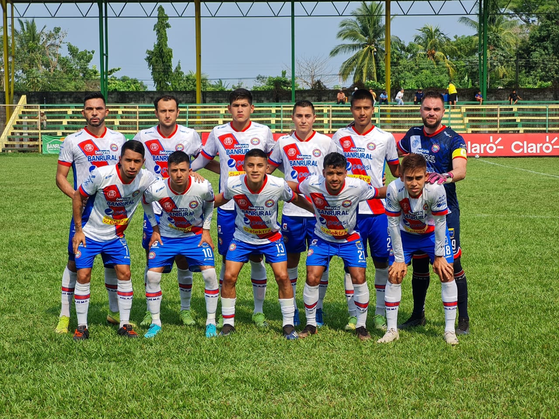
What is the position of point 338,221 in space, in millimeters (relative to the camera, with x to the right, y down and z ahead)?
(575, 117, 5738)

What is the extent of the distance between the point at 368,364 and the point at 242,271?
380 centimetres

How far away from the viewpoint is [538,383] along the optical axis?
4496 millimetres

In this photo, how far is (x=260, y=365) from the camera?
16.1ft

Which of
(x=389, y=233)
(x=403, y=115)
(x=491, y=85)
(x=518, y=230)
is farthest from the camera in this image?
(x=491, y=85)

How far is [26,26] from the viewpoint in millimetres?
61375

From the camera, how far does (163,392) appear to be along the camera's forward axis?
14.4ft

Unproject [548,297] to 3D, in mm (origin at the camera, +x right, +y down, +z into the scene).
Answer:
(3093, 1016, 6785)

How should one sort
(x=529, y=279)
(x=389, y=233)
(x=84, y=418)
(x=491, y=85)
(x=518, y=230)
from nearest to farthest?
(x=84, y=418), (x=389, y=233), (x=529, y=279), (x=518, y=230), (x=491, y=85)

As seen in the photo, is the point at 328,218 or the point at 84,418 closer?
the point at 84,418

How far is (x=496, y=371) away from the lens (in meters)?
4.74

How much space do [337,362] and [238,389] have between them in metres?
0.94

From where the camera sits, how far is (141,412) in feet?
13.4

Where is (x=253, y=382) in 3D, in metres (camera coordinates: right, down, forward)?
(-0.20, 1.34, 4.56)

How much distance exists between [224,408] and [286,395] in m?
0.49

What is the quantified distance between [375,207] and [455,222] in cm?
80

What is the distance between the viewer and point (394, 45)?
57.7 metres

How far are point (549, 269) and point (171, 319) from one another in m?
5.17

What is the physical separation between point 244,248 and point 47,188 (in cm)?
1279

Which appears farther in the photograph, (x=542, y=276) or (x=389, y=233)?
(x=542, y=276)

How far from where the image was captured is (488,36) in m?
56.0

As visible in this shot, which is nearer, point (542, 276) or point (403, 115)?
point (542, 276)

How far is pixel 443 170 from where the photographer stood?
576 centimetres
